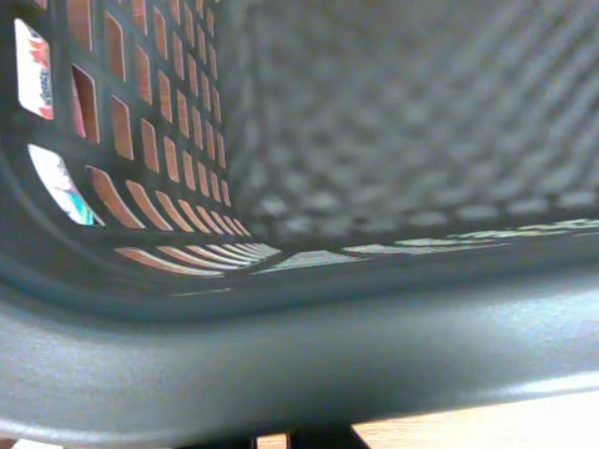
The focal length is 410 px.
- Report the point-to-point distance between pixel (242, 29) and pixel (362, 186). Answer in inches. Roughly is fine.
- About 6 inches.
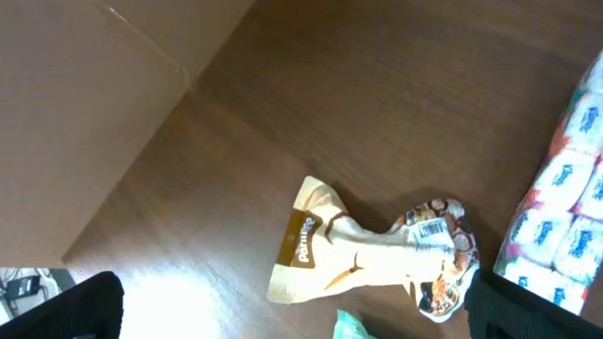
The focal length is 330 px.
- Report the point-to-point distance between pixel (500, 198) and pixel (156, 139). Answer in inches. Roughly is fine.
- About 21 inches.
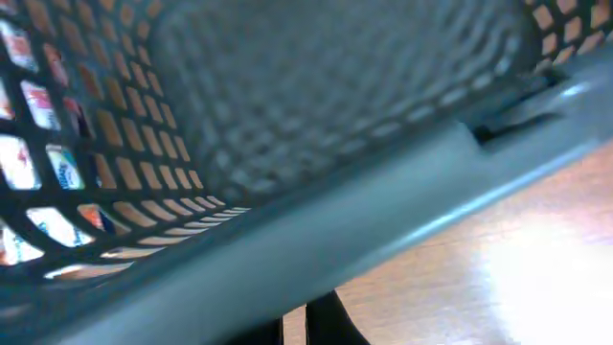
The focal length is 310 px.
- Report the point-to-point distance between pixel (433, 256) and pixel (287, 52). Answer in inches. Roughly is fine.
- About 10 inches.
